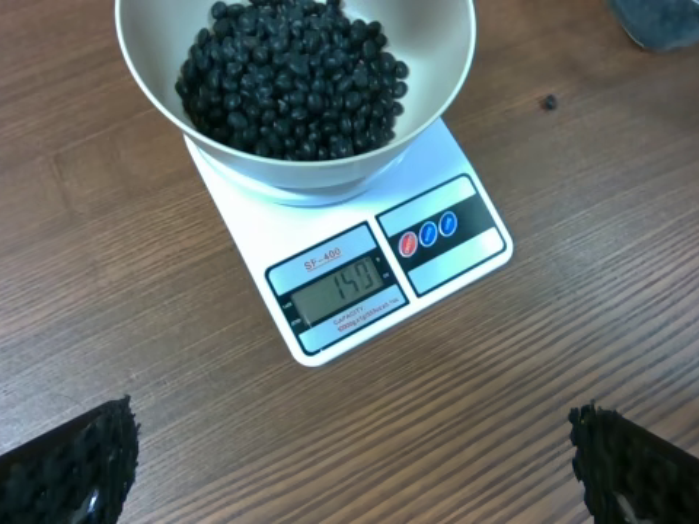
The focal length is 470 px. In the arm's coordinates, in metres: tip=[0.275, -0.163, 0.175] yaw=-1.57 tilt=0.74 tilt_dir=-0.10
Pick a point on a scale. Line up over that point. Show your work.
Scale: at (360, 249)
Spot straight below the gripper: (335, 410)
Offset right in the picture ≈ 0.012 m
Offset up in the picture ≈ 0.091 m
Picture right, in the arm's axes = (cos(yaw), sin(yaw)) = (cos(-1.57), sin(-1.57)) = (0.001, -1.000)
Picture up, in the arm's axes = (-sin(yaw), cos(yaw)) = (1.000, 0.001)
Move = offset right · picture right + offset up · picture up = 0.012 · (0.001, -1.000) + 0.091 · (1.000, 0.001) = (0.091, -0.012) m
Target = tip + move = (0.275, -0.163) + (0.091, -0.012) = (0.366, -0.175) m
Length of the move = √(0.091² + (-0.012)²) = 0.092 m
Already lined up (within 0.02 m)? 0.092 ≥ 0.02, so no
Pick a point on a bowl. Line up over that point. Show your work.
Bowl: at (428, 24)
Spot straight below the gripper: (335, 410)
Offset right in the picture ≈ 0.044 m
Offset up in the picture ≈ 0.210 m
Picture right, in the arm's axes = (cos(yaw), sin(yaw)) = (cos(-1.57), sin(-1.57)) = (0.001, -1.000)
Picture up, in the arm's axes = (-sin(yaw), cos(yaw)) = (1.000, 0.001)
Move = offset right · picture right + offset up · picture up = 0.044 · (0.001, -1.000) + 0.210 · (1.000, 0.001) = (0.210, -0.044) m
Target = tip + move = (0.275, -0.163) + (0.210, -0.044) = (0.485, -0.207) m
Length of the move = √(0.210² + (-0.044)²) = 0.215 m
Already lined up (within 0.02 m)? 0.215 ≥ 0.02, so no
